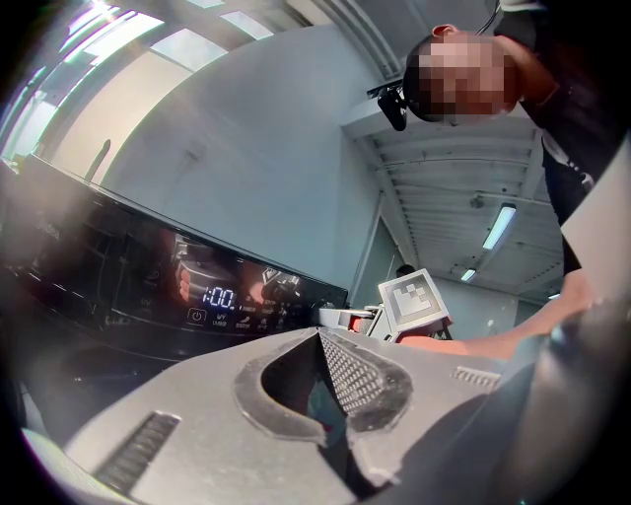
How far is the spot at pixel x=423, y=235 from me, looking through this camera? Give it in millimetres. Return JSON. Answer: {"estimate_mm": 3094}
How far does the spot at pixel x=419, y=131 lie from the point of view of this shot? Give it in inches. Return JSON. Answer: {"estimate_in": 45.7}
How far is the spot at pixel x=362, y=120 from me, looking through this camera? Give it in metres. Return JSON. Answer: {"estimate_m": 1.142}
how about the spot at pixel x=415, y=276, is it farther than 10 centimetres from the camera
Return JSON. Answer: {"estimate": true}
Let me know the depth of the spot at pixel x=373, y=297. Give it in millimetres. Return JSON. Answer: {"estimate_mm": 2864}
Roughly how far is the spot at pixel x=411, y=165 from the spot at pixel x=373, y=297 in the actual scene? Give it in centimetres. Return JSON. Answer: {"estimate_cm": 243.7}
